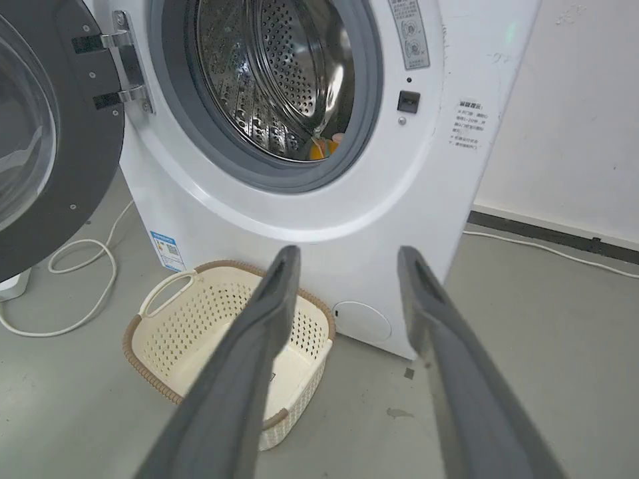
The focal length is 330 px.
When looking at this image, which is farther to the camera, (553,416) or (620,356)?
(620,356)

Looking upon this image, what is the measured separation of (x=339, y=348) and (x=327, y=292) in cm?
15.0

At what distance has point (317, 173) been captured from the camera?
0.461 metres

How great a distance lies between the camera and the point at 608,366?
61.0cm

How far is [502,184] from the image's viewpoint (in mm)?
858

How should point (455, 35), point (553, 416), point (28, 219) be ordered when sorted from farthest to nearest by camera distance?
point (553, 416), point (28, 219), point (455, 35)

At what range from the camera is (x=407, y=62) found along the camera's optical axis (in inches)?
13.00

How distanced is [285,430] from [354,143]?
0.415 m

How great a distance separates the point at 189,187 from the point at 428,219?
0.412 m

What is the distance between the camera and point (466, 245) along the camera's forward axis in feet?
2.929

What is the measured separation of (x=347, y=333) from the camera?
0.633 meters

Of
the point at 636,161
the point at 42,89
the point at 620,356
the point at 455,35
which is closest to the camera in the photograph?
the point at 455,35

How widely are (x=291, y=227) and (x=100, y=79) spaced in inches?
13.32

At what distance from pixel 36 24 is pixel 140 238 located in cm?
62.5

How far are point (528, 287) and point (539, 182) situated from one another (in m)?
0.278

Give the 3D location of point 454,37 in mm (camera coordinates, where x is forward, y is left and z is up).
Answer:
(284, -123, 184)

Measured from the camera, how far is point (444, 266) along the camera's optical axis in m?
0.438

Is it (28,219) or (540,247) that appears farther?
(540,247)

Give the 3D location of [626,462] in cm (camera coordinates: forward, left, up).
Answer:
(48.0, -50.4, -37.0)

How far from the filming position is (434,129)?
0.342m

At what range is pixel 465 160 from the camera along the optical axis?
343 mm

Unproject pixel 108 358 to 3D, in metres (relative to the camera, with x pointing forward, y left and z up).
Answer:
(0.647, 0.409, -0.231)

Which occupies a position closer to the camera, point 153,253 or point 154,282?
point 154,282
